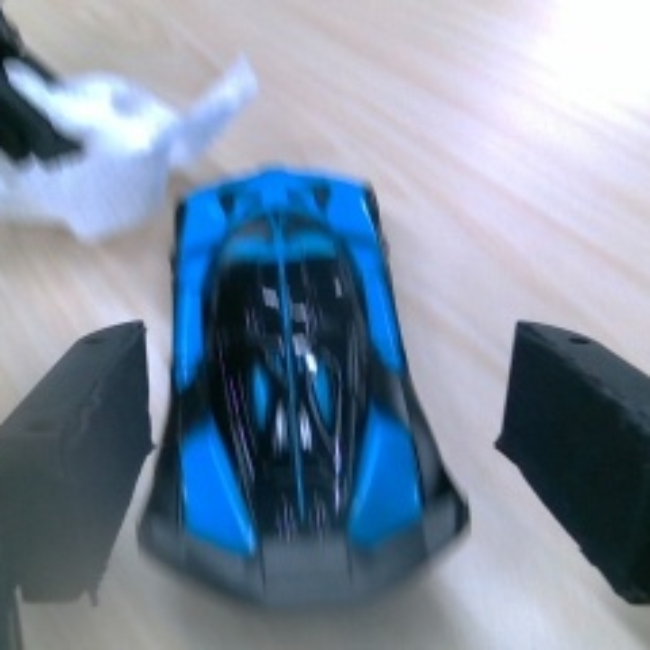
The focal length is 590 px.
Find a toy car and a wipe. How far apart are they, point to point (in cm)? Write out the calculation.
Toy car: at (307, 505), depth: about 12.7 cm
Wipe: at (96, 190), depth: about 20.5 cm
Gap in the image plane: about 11.0 cm
Depth gap = 20.5 - 12.7 = 7.8 cm
Total distance = sqrt(gap in the image plane^2 + depth gap^2) = sqrt(11.0^2 + 7.8^2) = 13.5 cm
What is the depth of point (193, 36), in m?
0.312
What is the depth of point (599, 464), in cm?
7.7
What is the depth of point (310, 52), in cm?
29.5
